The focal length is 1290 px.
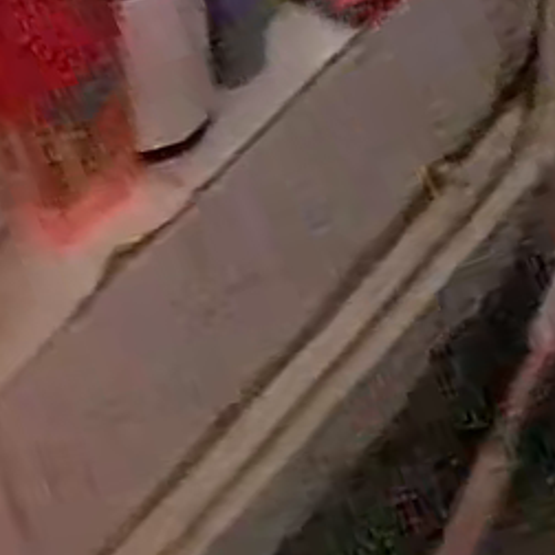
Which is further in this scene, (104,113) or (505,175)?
(505,175)

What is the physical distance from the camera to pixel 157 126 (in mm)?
627

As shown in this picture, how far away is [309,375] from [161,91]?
276 millimetres

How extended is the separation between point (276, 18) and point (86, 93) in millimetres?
146

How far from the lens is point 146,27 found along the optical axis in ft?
1.915

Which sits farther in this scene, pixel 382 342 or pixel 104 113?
pixel 382 342

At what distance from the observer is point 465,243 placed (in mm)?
934

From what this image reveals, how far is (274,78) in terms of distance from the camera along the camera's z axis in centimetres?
67.9

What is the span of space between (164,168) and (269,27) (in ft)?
0.356

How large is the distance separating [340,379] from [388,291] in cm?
6.9

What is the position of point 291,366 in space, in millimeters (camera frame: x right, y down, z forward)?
(9, 57, 826)

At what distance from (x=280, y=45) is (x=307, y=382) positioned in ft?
0.802

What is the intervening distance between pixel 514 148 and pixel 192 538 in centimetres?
36.7

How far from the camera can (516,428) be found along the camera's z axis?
0.839m

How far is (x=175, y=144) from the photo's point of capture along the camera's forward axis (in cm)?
63.5

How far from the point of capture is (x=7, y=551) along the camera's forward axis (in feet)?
2.146

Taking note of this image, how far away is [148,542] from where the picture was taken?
0.730m

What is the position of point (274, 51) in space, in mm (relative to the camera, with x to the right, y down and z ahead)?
(-2, -118, 683)

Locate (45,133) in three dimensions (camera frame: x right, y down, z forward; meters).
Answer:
(-0.106, -0.066, 0.589)

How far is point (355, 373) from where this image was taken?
0.844 metres
